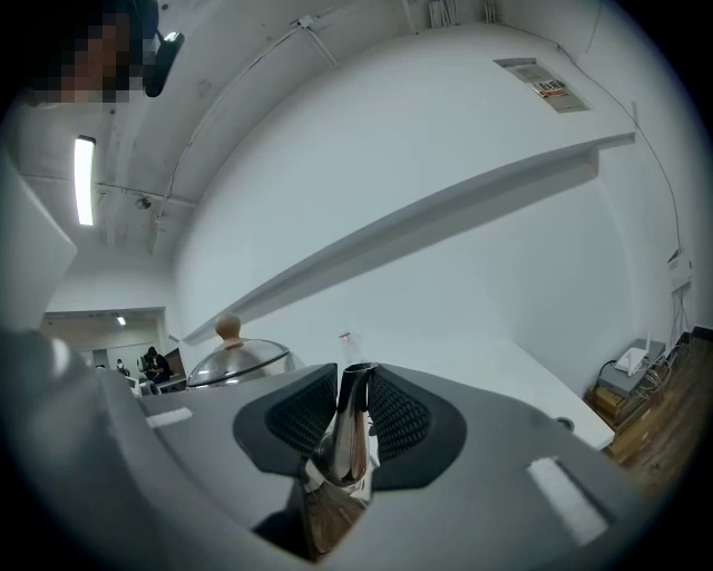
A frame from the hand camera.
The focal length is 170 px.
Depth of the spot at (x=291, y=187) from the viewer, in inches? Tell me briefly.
34.6 inches from the camera.

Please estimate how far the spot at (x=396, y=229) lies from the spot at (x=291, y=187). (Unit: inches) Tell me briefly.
About 25.9 inches apart.

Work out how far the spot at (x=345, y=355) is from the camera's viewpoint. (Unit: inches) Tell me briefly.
35.8 inches from the camera.

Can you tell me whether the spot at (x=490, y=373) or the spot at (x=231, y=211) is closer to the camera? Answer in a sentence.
The spot at (x=490, y=373) is nearer the lens.

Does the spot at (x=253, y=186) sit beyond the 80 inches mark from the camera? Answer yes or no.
no

